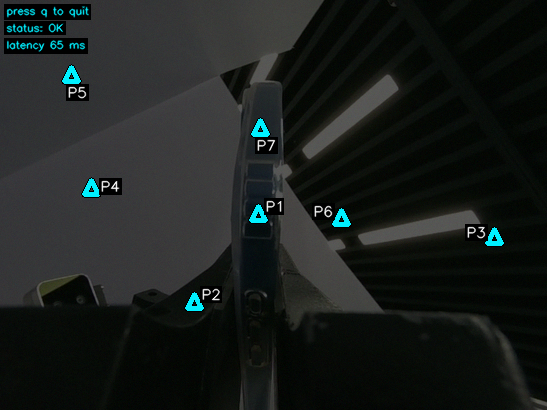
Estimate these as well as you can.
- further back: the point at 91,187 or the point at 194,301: The point at 91,187
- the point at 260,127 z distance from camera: 0.092m
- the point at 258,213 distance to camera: 0.080m
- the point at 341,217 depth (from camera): 3.107m
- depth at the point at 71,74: 0.561m
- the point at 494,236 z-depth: 1.942m
